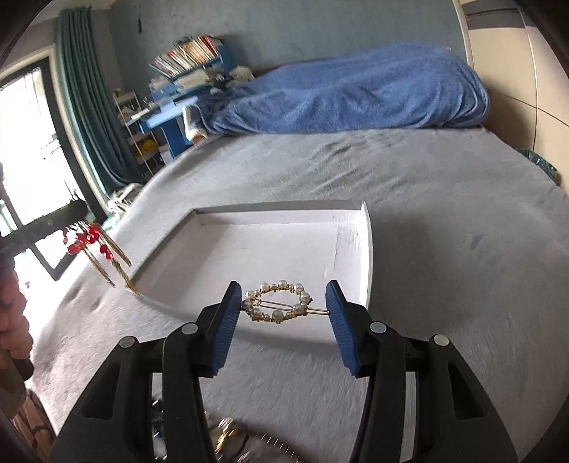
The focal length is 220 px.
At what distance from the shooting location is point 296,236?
0.299 metres

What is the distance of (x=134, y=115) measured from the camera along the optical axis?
1168 mm

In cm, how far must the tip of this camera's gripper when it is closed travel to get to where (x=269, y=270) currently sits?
13.5

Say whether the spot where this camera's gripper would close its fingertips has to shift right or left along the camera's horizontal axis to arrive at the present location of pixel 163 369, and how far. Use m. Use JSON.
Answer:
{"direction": "left", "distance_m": 0.039}

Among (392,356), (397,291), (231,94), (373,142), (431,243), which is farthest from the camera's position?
(231,94)

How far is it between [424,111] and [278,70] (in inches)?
31.46

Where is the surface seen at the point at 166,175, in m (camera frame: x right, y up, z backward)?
(-0.391, 0.199, -0.653)

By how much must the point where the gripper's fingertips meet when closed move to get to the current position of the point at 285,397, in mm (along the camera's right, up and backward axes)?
(2, -99, -15)

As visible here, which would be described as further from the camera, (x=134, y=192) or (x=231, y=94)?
(x=134, y=192)

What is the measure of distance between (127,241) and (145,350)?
464 mm

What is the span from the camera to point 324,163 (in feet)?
1.585

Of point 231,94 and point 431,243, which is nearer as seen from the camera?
point 431,243

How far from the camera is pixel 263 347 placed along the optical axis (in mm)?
186

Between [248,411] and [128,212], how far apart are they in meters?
0.620

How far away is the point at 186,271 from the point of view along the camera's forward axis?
29.5 centimetres

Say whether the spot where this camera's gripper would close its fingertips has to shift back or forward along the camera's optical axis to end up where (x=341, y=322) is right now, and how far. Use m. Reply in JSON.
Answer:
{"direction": "back", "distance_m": 0.043}

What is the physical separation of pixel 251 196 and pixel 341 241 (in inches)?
9.08

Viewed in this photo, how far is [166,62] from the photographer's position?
115.8cm

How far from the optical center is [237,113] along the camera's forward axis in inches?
34.45

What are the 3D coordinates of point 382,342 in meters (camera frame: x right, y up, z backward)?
(0.036, -0.038, -0.065)

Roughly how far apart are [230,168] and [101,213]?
188.1 centimetres

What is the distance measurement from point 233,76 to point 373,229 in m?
1.610

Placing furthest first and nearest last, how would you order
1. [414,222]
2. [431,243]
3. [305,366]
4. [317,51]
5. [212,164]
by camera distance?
[317,51]
[212,164]
[414,222]
[431,243]
[305,366]

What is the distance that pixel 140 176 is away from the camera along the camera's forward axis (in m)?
1.776

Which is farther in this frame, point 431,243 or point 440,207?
point 440,207

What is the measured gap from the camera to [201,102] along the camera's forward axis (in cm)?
90.3

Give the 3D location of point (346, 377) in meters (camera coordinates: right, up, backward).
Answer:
(0.054, -0.119, -0.147)
